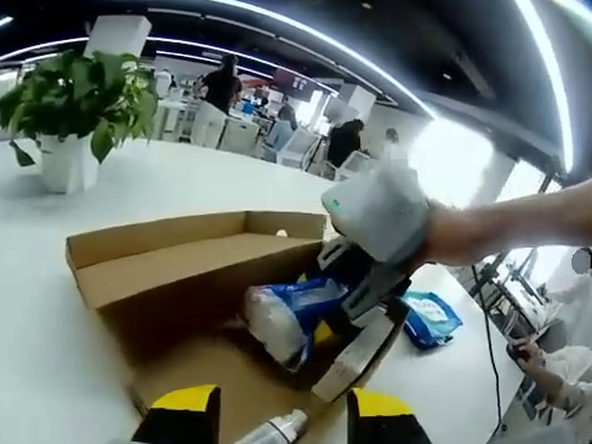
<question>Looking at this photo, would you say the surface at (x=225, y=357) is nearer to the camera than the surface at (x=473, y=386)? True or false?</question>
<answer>true</answer>
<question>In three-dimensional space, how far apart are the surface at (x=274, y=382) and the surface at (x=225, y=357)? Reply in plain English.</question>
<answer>approx 2.2in</answer>
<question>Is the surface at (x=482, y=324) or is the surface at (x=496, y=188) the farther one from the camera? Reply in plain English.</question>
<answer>Probably the surface at (x=496, y=188).</answer>
